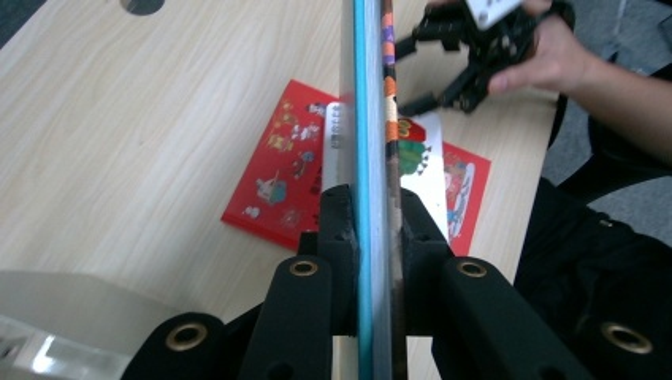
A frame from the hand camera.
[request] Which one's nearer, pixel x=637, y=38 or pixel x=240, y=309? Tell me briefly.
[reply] Should be pixel x=240, y=309.
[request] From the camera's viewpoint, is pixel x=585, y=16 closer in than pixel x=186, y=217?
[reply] no
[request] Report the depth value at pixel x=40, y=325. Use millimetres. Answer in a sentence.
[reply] I'd estimate 165 mm.
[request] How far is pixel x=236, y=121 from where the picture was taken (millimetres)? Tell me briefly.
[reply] 376 mm.
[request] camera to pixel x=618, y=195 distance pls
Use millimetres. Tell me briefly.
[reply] Looks like 1198 mm.
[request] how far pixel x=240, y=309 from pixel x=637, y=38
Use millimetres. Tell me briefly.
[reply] Close to 1854 mm.
